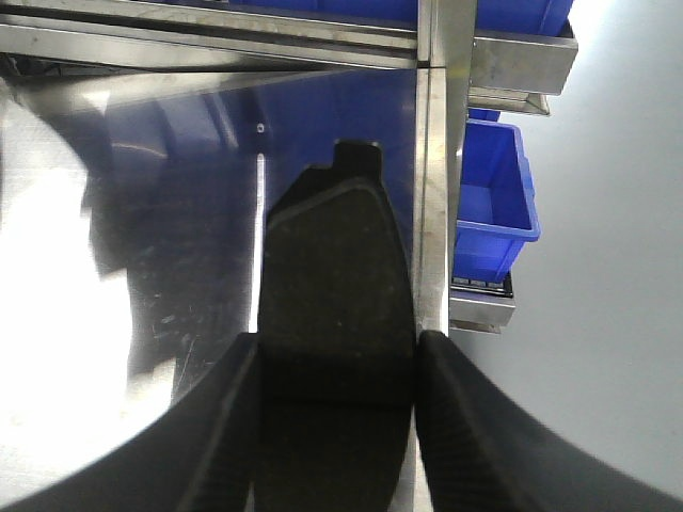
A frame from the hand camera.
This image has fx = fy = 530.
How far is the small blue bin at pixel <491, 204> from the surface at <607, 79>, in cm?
109.0 centimeters
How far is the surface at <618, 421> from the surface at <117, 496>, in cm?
139.1 centimeters
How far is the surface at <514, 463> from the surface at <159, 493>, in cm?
4.4 centimeters
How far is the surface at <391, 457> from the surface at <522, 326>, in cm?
135.2 centimeters
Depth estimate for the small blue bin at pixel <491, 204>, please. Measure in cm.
130.5 centimeters
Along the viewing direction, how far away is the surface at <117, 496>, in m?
0.060 meters
